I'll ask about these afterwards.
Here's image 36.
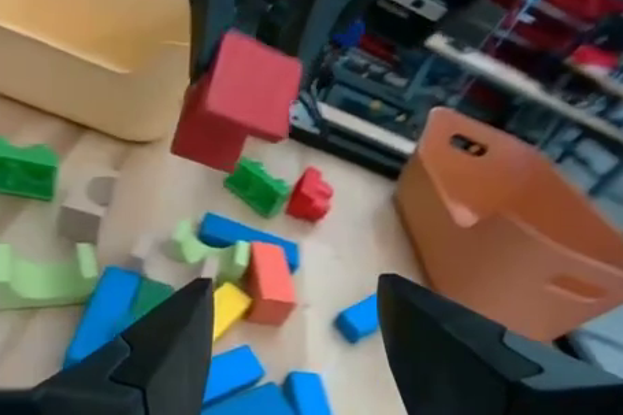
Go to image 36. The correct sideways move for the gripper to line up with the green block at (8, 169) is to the left.
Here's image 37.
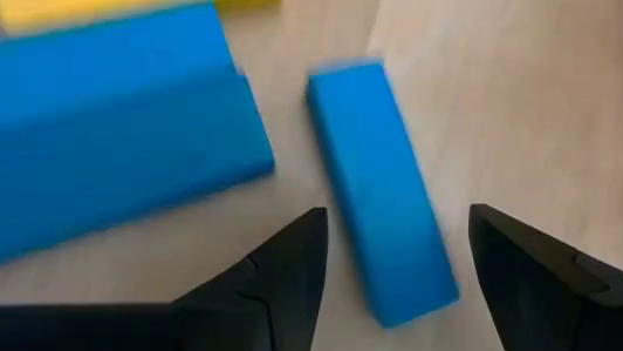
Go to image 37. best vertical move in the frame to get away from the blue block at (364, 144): down
